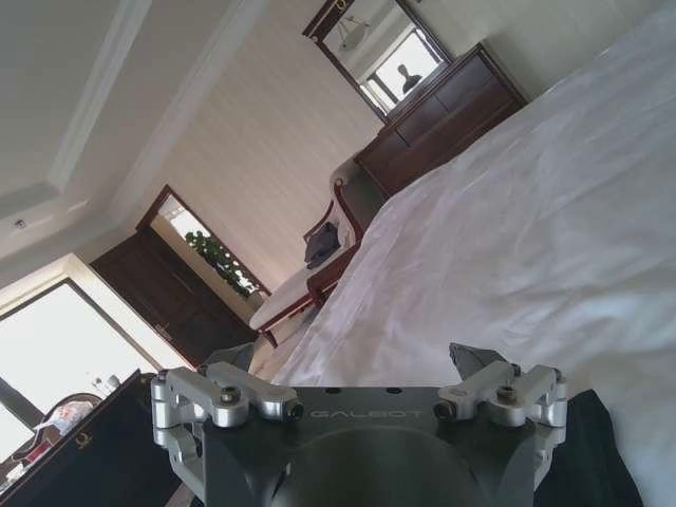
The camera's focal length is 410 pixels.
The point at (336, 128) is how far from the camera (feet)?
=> around 12.0 feet
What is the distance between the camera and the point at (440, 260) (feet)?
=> around 2.4 feet
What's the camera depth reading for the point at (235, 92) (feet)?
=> around 12.6 feet
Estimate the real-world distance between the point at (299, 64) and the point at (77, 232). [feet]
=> around 10.6 feet
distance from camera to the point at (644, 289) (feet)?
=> around 1.1 feet
